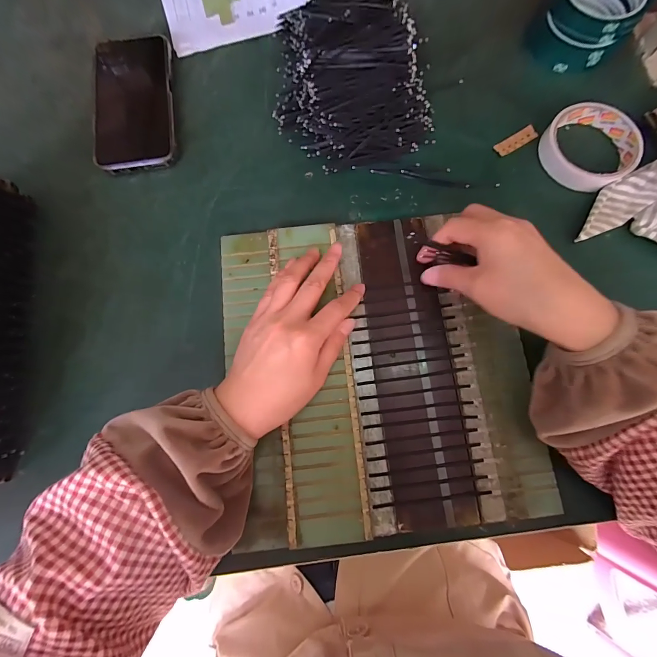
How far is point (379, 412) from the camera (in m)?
0.278
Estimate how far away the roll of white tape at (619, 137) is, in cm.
32.5
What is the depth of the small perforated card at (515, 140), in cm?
33.9
